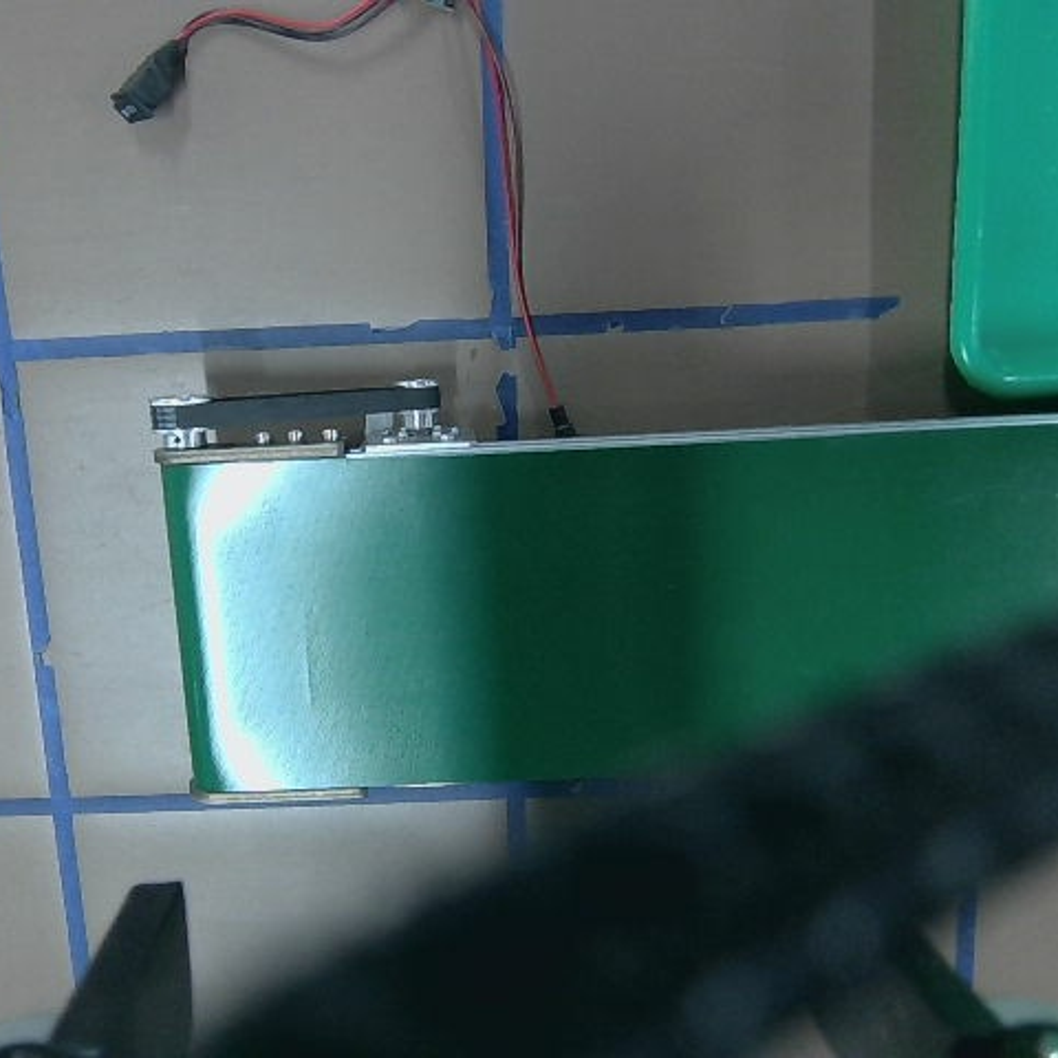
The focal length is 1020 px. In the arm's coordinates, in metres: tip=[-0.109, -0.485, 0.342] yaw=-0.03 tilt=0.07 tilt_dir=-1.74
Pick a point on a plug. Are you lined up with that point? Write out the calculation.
Plug: pixel (150, 87)
Where the gripper would land: (449, 550)
Offset right in the image: about -0.126 m
Offset up in the image: about 0.200 m
Image right, in the arm's axes = (cos(yaw), sin(yaw)) = (cos(-0.03), sin(-0.03)) = (1.000, -0.030)
Image up, in the arm's axes = (-sin(yaw), cos(yaw)) = (0.030, 1.000)
Move = offset right * image right + offset up * image up = -0.126 * (1.000, -0.030) + 0.200 * (0.030, 1.000) = (-0.120, 0.204) m
Target = tip + move = (-0.109, -0.485) + (-0.120, 0.204) = (-0.229, -0.281) m
Distance to move = sqrt((-0.120)^2 + 0.204^2) = 0.237 m
Lined up (within 0.02 m)? 0.237 >= 0.02, so no
